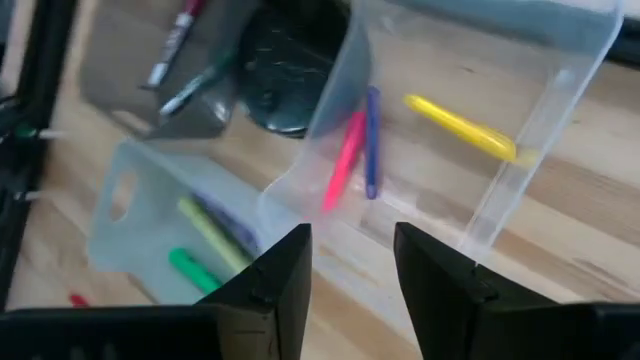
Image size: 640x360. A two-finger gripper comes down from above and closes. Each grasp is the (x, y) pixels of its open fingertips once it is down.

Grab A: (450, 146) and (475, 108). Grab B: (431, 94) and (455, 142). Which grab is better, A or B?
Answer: A

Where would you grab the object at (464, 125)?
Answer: [[446, 147], [472, 104]]

